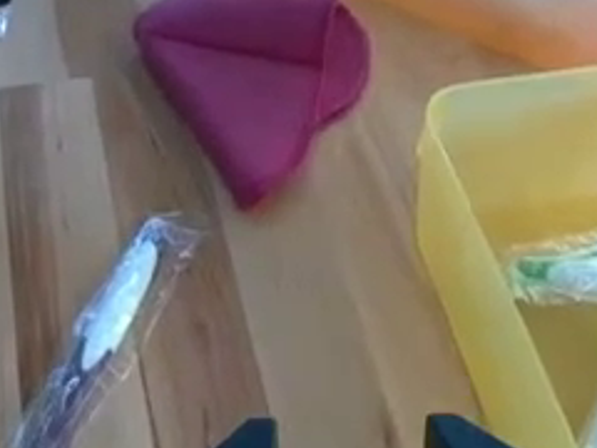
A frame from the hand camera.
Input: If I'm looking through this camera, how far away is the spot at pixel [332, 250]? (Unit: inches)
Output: Looking through the camera, the spot at pixel [332, 250] is about 13.2 inches away.
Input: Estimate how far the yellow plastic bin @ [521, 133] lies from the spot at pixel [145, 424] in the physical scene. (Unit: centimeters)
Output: The spot at pixel [145, 424] and the yellow plastic bin @ [521, 133] sit about 18.3 centimeters from each other.
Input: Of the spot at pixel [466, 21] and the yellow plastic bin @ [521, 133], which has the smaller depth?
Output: Checking the spot at pixel [466, 21] against the yellow plastic bin @ [521, 133], the one with less depth is the yellow plastic bin @ [521, 133].
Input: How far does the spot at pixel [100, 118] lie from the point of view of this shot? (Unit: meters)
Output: From where the picture was taken, the spot at pixel [100, 118] is about 0.371 meters away.
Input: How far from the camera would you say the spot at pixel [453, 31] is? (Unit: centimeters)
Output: The camera is separated from the spot at pixel [453, 31] by 42.4 centimeters.
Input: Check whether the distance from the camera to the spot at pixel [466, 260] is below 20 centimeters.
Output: No.
